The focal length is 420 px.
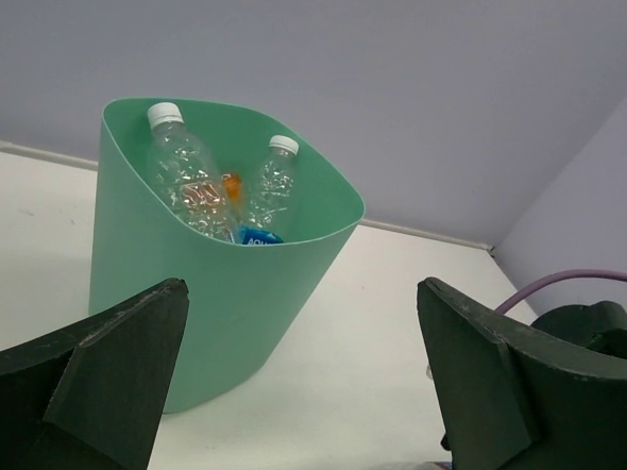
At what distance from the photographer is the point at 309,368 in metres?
0.552

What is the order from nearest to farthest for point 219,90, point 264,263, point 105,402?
point 105,402 → point 264,263 → point 219,90

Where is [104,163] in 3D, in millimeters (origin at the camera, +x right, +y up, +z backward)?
(-166, 57, -331)

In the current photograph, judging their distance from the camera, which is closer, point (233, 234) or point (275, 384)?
point (233, 234)

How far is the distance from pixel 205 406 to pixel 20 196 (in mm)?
393

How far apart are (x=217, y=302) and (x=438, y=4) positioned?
2.008 feet

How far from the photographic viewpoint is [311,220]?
0.453 metres

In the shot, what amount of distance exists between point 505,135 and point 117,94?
74.4 centimetres

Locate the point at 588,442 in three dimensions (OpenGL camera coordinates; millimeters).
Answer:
(39, -30, -58)

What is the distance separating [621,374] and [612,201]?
1002mm

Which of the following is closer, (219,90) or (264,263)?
(264,263)

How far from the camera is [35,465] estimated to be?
2.84 inches

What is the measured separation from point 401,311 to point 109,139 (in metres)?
0.553

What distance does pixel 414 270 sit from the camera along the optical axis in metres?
0.849

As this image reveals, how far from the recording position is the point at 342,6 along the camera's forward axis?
0.637m

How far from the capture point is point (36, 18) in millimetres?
563

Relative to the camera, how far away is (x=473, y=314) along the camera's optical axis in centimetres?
10.4

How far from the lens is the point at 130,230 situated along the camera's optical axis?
320 mm

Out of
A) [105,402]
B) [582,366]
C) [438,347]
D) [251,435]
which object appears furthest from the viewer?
[251,435]

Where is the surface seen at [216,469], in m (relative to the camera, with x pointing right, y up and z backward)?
(-0.097, -0.234, -0.410)

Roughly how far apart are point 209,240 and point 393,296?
53.6 centimetres

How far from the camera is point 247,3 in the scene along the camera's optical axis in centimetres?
60.5

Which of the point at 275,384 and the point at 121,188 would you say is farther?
the point at 275,384
